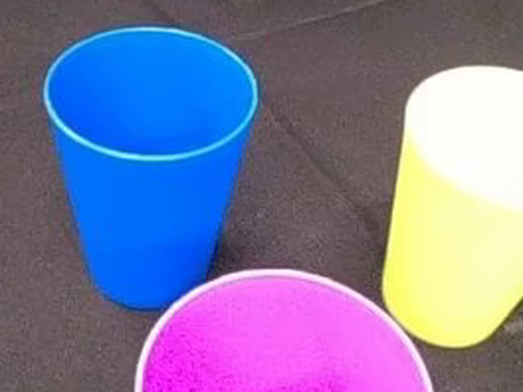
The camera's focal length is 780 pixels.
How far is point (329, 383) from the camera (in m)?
0.20
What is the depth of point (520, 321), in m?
0.29
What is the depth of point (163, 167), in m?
0.21
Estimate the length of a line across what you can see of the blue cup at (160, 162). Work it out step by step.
Actual size ≈ 5.8 cm
Edge pixels: (66, 187), (246, 141)
Size in pixels = √((246 − 66)² + (187 − 141)²) = 186 px
